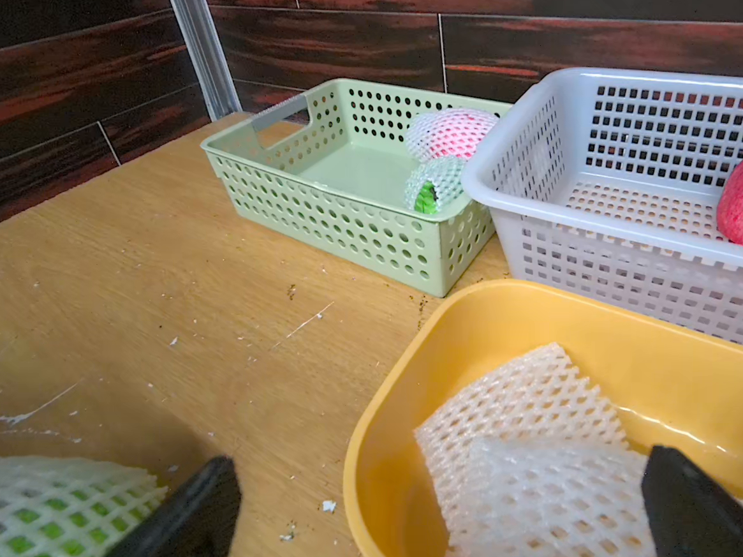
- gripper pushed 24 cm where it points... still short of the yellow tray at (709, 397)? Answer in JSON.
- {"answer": false}
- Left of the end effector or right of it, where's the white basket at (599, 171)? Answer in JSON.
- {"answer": "right"}
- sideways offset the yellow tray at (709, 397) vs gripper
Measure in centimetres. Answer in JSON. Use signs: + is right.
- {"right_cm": 15.6}
